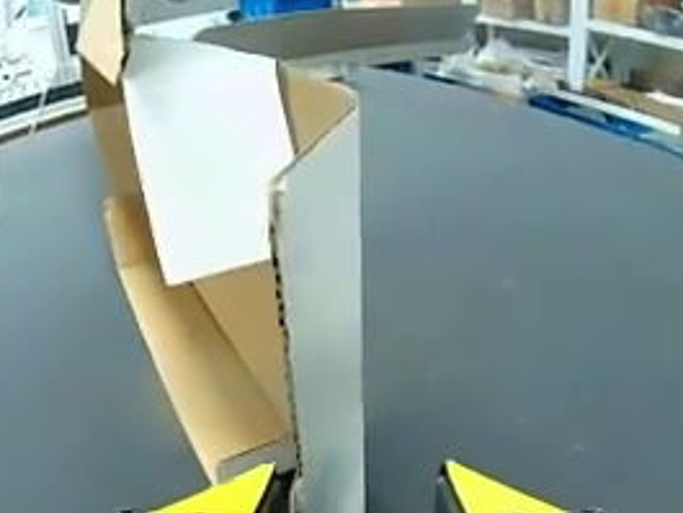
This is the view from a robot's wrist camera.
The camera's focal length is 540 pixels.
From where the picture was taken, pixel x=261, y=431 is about 20 cm away.
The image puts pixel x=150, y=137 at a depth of 11 cm.
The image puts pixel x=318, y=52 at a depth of 204 cm.
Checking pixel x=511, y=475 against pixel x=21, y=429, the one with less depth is pixel x=511, y=475.
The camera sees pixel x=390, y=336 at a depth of 25 cm.
